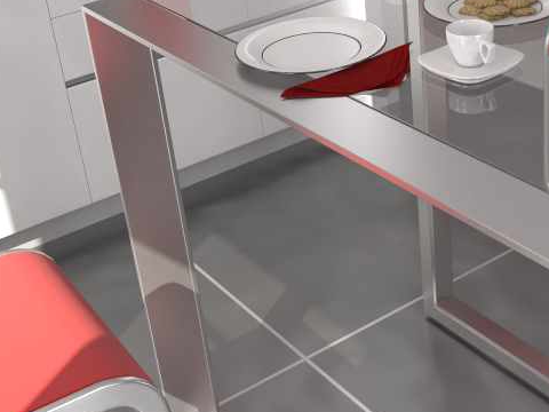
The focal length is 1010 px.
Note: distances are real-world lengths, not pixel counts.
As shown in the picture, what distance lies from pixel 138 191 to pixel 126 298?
2.91 ft

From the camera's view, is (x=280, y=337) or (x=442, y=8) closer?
(x=442, y=8)

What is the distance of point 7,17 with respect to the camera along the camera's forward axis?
2677 mm

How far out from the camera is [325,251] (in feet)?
9.28

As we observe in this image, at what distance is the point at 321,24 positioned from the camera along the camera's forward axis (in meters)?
1.50

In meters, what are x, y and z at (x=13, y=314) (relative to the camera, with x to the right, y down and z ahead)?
(-0.36, 0.15, 1.42)

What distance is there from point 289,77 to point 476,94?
260 mm

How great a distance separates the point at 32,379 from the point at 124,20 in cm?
63

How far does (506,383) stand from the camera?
2.27 meters

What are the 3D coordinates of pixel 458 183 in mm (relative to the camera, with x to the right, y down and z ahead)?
(195, -24, 1065)

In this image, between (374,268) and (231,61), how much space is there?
1.38 meters

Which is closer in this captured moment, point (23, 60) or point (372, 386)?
point (372, 386)

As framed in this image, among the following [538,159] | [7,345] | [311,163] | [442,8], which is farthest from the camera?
[311,163]

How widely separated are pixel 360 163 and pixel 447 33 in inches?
10.5

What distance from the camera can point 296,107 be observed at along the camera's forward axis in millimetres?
1280

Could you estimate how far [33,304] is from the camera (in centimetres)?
143

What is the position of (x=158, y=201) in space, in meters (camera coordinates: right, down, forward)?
(-0.22, -0.01, 1.93)

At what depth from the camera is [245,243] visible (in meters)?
2.91

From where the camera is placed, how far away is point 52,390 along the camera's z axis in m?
1.27

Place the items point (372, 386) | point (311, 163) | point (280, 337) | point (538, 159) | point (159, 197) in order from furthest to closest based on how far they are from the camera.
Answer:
1. point (311, 163)
2. point (280, 337)
3. point (372, 386)
4. point (159, 197)
5. point (538, 159)

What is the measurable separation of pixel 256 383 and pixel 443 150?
4.43ft

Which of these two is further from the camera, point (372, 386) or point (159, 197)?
point (372, 386)

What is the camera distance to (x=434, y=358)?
2376mm
